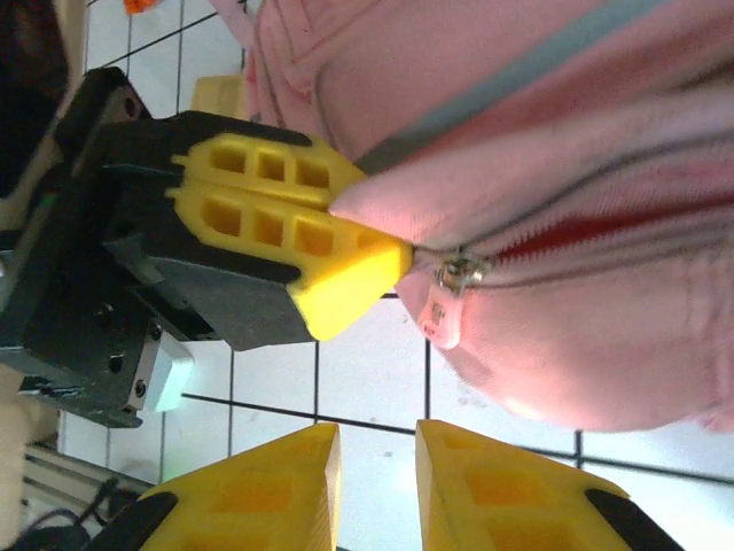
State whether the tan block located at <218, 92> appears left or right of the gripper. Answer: left
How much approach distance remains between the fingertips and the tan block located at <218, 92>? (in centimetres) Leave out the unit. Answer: 36.6
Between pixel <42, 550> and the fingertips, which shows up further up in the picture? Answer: the fingertips
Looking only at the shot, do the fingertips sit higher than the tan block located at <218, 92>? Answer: no
